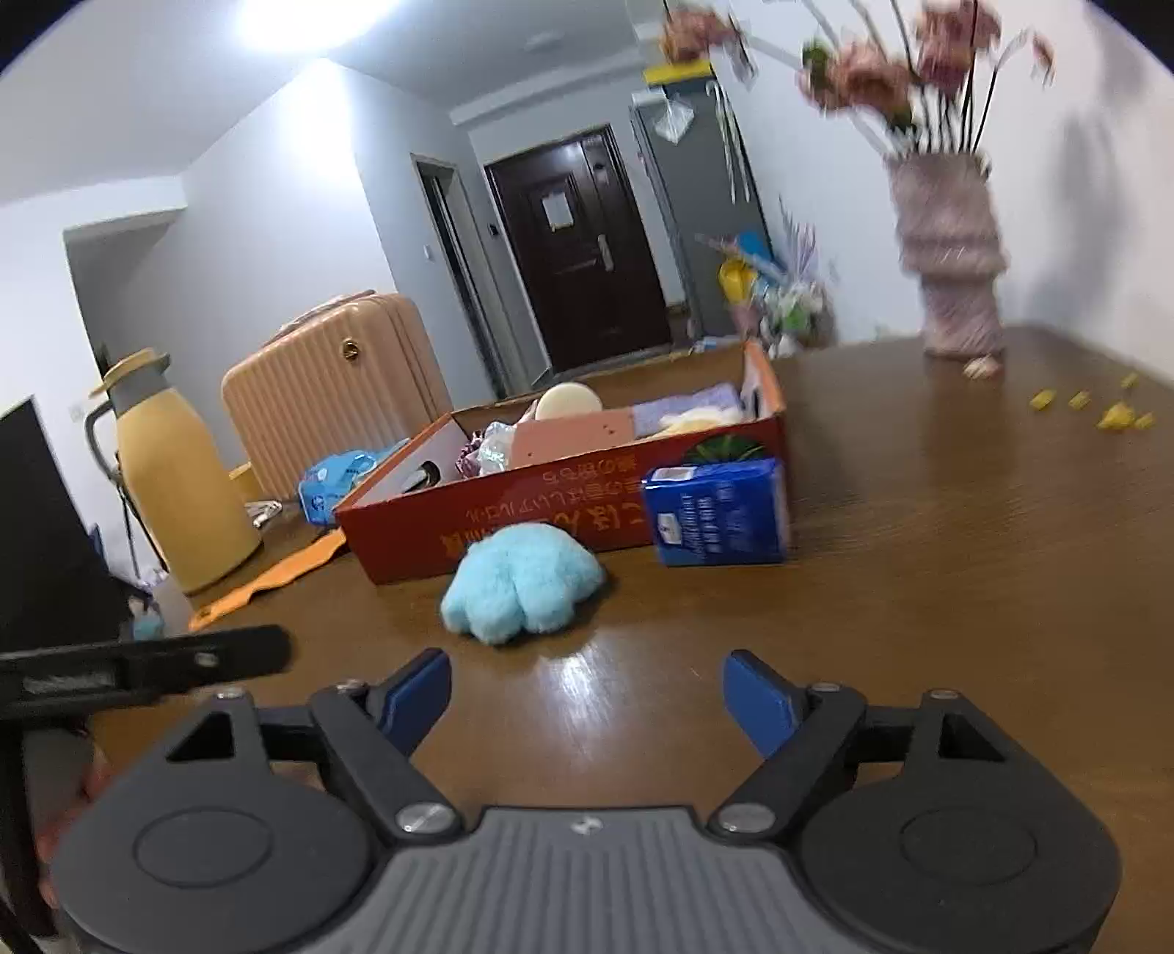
Question: For a time-of-flight sensor at the lens, would the blue-and-white tissue pack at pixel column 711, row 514 or the yellow thermos jug return its echo earlier? Answer the blue-and-white tissue pack or the yellow thermos jug.
Answer: the blue-and-white tissue pack

Question: For a viewer looking at a mirror reflection of this photo, which item sits on the left-hand side, the yellow thermos jug or the blue-and-white tissue pack?
Answer: the blue-and-white tissue pack

Question: Pulling the red cardboard box at pixel column 401, row 534 to centre it in the picture: is the leading edge its right or left side?
Answer: right

Question: If a background remover erased everything farther away than the nearer of the blue-and-white tissue pack and the yellow thermos jug, would the blue-and-white tissue pack be erased?
Answer: no

Question: To touch the yellow thermos jug and then the blue-and-white tissue pack, should the gripper travel to the left or right?
Answer: right

